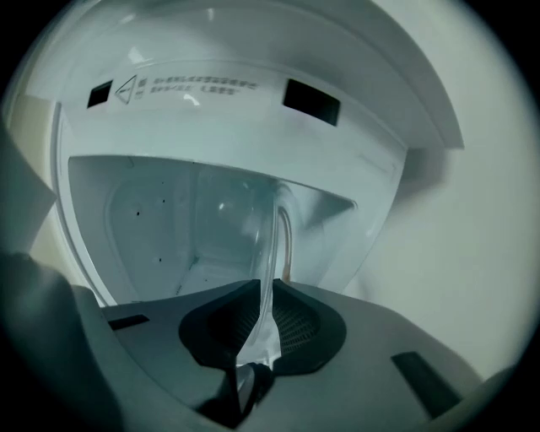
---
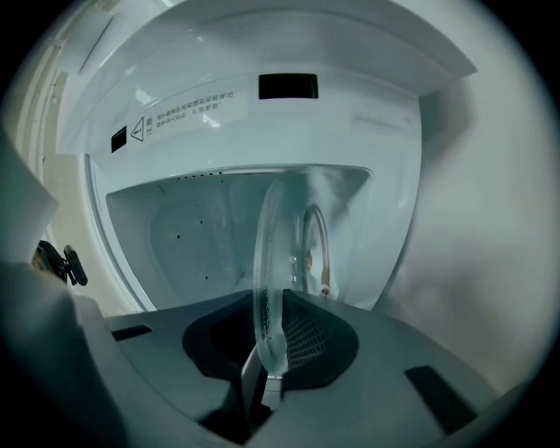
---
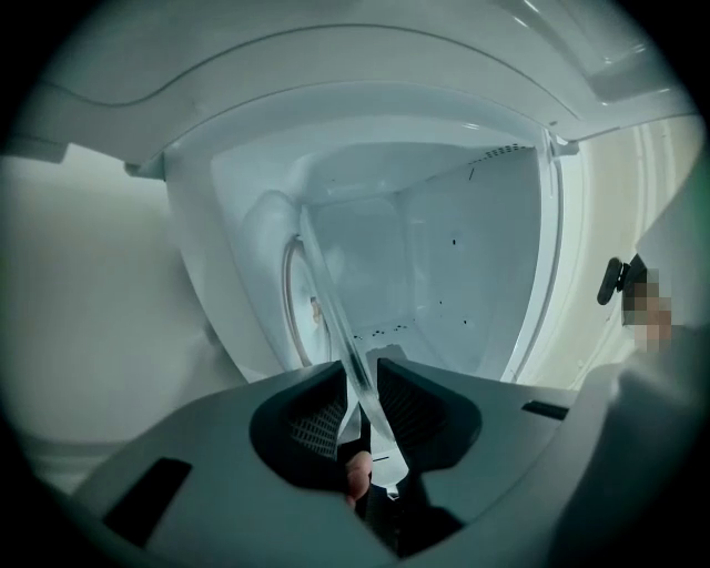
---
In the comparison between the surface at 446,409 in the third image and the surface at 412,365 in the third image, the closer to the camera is the surface at 446,409 in the third image.
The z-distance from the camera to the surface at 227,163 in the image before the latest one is 6.4 centimetres.
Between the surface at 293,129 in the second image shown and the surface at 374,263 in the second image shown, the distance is 8.2 centimetres.
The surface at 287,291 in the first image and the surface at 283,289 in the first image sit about 0.4 centimetres from each other.
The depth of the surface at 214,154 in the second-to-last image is 5.0 centimetres.
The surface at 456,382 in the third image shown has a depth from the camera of 6.2 centimetres.
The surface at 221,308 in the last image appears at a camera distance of 7.2 centimetres.
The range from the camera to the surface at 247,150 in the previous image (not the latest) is 5.0 centimetres.
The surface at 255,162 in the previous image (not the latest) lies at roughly 6.3 centimetres from the camera.
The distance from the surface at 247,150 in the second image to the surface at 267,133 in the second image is 1.1 centimetres.
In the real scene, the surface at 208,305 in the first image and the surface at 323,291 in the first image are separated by 7.4 centimetres, point to point.
